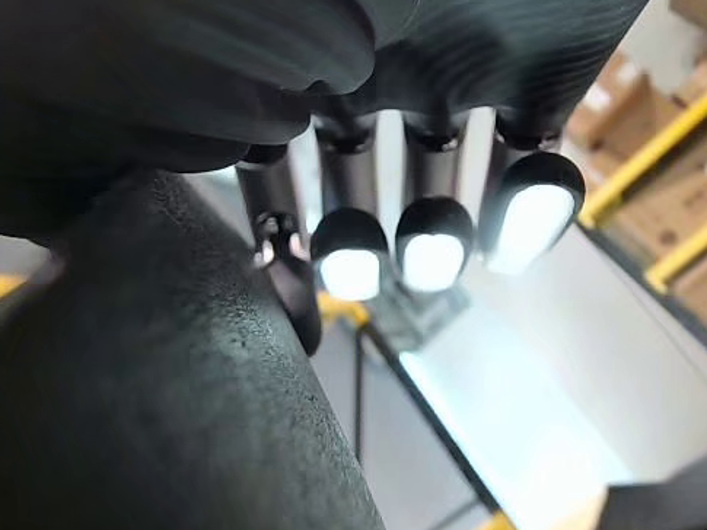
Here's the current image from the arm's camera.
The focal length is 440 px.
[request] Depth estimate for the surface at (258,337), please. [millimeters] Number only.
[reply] 61
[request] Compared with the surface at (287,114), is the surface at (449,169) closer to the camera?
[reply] No.
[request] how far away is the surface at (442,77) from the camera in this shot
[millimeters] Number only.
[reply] 85
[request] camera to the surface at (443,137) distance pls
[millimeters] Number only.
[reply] 110
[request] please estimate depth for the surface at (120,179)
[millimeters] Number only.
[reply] 65
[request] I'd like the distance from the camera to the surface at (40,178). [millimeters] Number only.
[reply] 59
